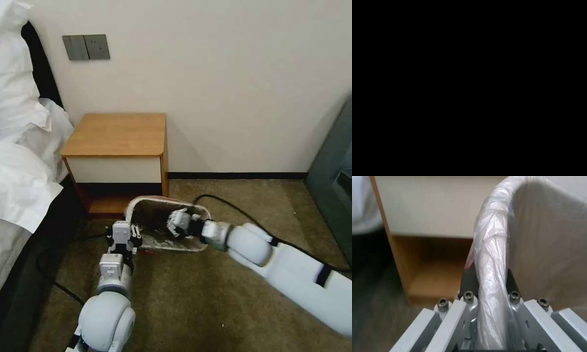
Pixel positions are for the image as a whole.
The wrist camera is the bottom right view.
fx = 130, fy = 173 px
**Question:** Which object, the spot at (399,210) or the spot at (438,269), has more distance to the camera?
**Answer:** Farther: the spot at (438,269)

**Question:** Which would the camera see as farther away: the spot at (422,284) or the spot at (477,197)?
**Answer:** The spot at (422,284) is deeper.

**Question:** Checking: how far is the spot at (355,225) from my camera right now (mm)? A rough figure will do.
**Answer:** Somewhere near 365 mm.

